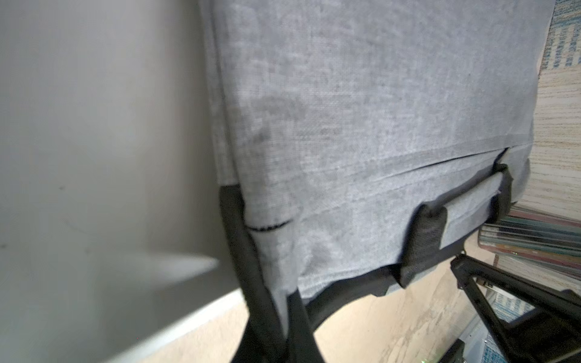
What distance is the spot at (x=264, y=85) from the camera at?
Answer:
Approximately 2.4 inches.
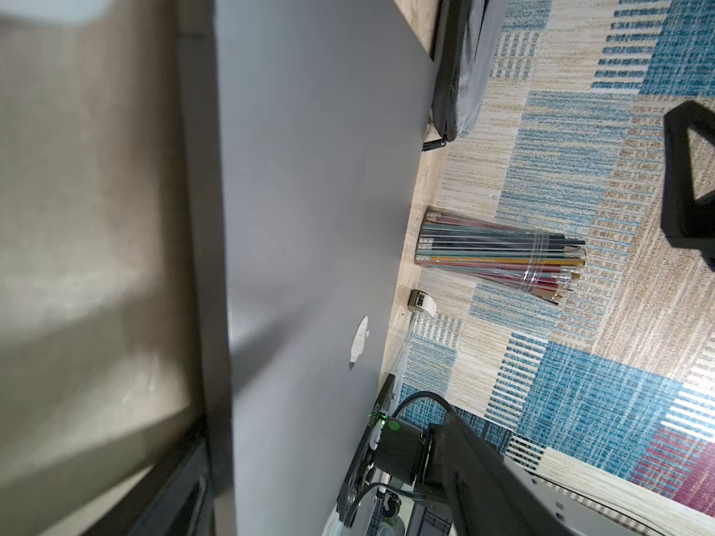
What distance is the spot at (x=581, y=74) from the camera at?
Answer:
Approximately 20.1 inches.
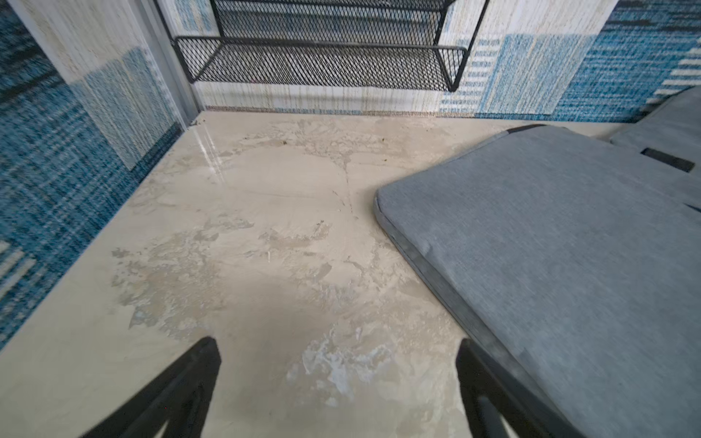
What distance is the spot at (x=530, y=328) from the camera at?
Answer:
Approximately 6.4 inches.
